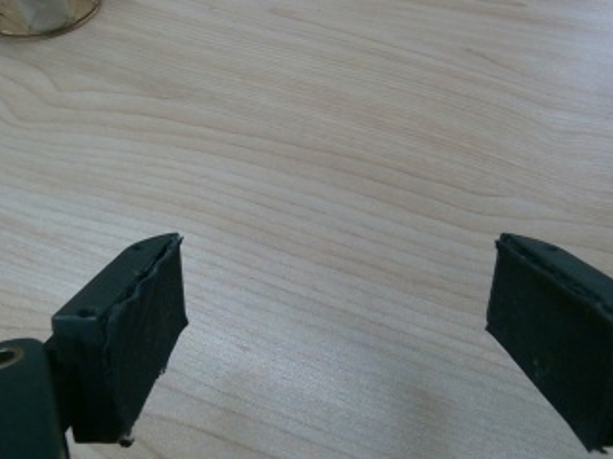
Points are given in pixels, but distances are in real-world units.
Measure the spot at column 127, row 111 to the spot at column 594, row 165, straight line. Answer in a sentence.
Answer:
It's about 21.5 centimeters.
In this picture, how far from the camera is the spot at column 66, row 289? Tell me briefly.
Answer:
Around 15.0 centimeters.
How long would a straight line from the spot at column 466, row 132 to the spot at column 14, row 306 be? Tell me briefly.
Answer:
19.8 centimeters
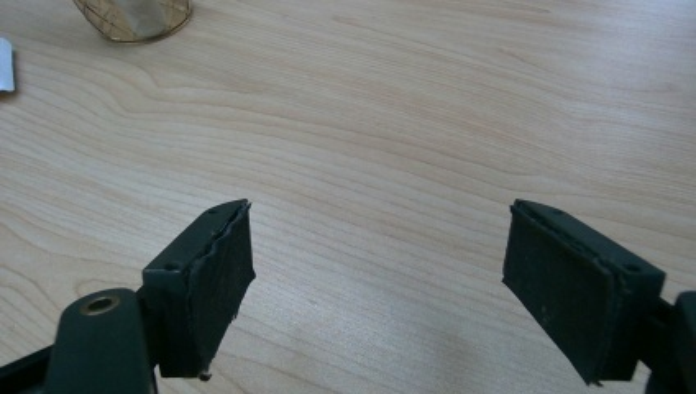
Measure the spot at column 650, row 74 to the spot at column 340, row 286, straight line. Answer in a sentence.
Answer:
It's about 22.2 centimeters.
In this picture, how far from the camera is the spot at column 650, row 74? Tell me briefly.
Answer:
Around 21.0 centimeters.
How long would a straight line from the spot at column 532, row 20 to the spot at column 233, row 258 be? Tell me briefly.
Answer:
26.2 centimeters
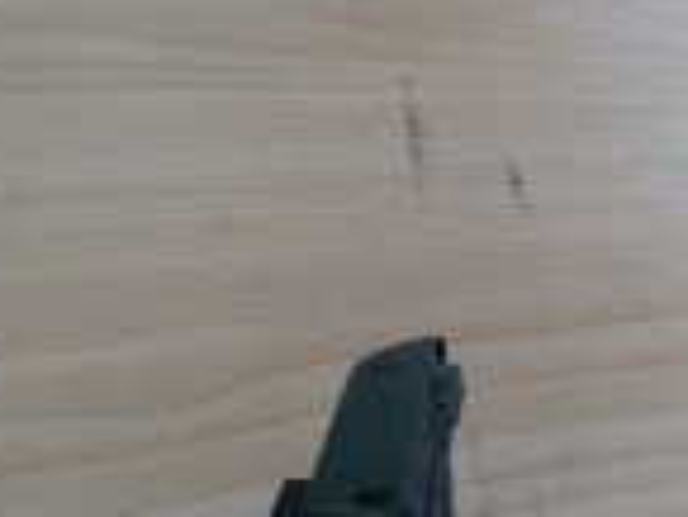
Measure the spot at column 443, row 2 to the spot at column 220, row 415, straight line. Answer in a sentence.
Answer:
It's about 13.6 centimeters.
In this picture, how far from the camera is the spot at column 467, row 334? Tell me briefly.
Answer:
Around 20.0 centimeters.
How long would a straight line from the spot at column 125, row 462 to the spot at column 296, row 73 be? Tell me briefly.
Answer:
11.1 centimeters
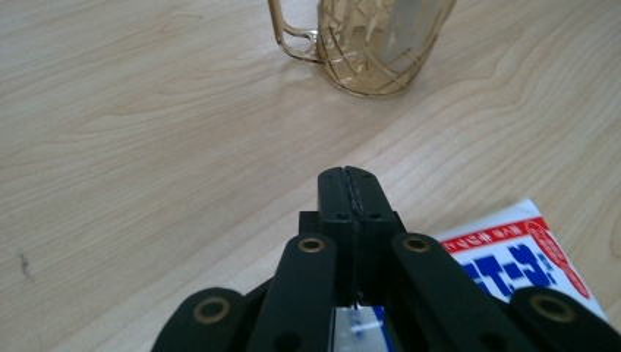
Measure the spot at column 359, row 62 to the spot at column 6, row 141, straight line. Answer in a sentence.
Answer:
It's about 20.5 centimeters.
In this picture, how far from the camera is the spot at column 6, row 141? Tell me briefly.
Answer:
Around 17.7 centimeters.
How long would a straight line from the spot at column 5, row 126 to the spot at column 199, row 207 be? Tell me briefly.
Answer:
12.7 centimeters
